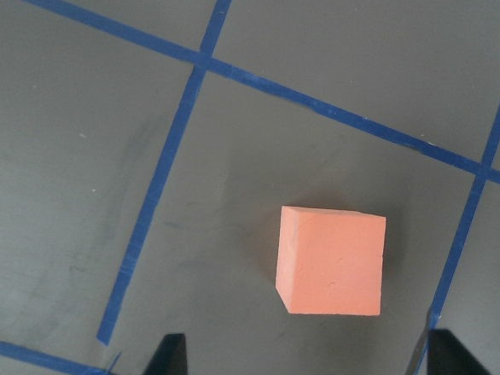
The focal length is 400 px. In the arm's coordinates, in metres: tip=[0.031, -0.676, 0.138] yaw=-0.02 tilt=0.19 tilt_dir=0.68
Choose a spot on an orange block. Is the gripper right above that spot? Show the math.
Orange block: pixel (330, 249)
Where the gripper would land: (265, 278)
Offset right in the image: about 0.033 m
Offset up in the image: about 0.027 m
Image right, in the arm's axes = (cos(yaw), sin(yaw)) = (cos(-0.02), sin(-0.02)) = (1.000, -0.020)
Image up, in the arm's axes = (-sin(yaw), cos(yaw)) = (0.020, 1.000)
Move = offset right * image right + offset up * image up = 0.033 * (1.000, -0.020) + 0.027 * (0.020, 1.000) = (0.034, 0.026) m
Target = tip + move = (0.031, -0.676) + (0.034, 0.026) = (0.065, -0.650) m
Length of the move = sqrt(0.034^2 + 0.026^2) = 0.043 m
Lined up (within 0.02 m)? 0.043 >= 0.02, so no
